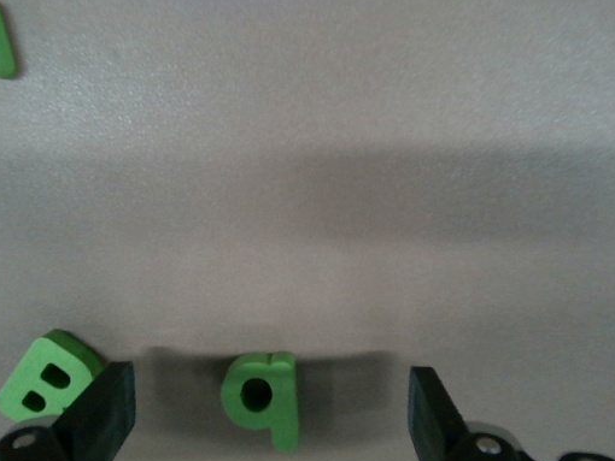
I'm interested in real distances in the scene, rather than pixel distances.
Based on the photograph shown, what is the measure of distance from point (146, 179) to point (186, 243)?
24 mm

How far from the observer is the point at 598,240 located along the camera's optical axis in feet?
0.500

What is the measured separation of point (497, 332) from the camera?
0.158 m

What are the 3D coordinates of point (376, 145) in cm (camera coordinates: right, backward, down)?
(2.2, -14.6, -2.7)

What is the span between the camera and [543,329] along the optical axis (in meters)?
0.158

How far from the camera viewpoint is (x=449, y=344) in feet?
0.520

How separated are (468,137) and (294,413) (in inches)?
4.12

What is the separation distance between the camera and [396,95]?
144 mm

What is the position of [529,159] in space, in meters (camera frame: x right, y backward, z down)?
(0.071, -0.148, -0.023)

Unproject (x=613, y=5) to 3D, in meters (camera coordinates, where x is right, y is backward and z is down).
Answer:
(0.093, -0.139, -0.069)

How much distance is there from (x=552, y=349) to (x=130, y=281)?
143mm

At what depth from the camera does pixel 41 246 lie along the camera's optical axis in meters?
0.152

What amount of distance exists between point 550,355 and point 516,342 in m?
0.013

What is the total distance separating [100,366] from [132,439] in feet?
0.098

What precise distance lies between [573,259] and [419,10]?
9.4 centimetres

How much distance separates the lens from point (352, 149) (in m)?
0.147

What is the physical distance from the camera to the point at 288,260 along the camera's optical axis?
15.3 cm

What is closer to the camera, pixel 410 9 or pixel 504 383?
pixel 410 9

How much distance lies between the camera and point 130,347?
0.158 m

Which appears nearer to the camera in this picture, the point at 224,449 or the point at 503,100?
the point at 503,100
